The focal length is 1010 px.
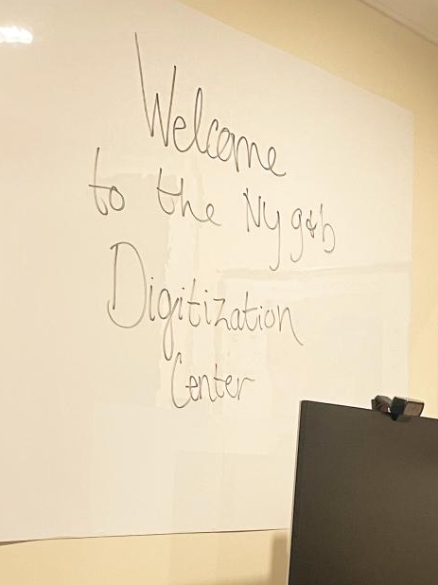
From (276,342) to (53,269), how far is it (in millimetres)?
580

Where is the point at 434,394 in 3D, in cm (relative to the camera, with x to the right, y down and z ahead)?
(53, 25, 248)

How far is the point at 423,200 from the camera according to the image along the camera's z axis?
2476 millimetres

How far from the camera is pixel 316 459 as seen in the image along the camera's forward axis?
1.66 m

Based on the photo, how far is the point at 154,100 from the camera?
1779 mm

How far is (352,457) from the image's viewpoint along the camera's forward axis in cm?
174

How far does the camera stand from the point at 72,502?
1575mm

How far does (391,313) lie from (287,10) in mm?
713

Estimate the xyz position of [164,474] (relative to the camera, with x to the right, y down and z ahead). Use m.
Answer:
(-0.10, 0.32, 1.74)

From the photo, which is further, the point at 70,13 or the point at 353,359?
the point at 353,359

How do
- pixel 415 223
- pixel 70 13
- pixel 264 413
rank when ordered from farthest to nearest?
1. pixel 415 223
2. pixel 264 413
3. pixel 70 13

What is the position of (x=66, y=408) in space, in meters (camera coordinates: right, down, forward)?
(-0.24, 0.18, 1.58)

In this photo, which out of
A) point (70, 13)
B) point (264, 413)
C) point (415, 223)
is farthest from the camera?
point (415, 223)

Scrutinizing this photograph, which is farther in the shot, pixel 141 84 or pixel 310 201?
pixel 310 201

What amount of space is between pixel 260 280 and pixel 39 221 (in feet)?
1.82

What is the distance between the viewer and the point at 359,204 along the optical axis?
224 centimetres

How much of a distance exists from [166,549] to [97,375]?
346 mm

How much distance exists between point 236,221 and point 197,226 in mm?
112

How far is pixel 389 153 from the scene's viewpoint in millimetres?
2361

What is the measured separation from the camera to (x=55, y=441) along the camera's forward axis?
61.3 inches

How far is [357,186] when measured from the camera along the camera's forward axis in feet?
7.36

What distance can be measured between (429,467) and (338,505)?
321mm

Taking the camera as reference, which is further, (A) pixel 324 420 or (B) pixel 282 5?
(B) pixel 282 5
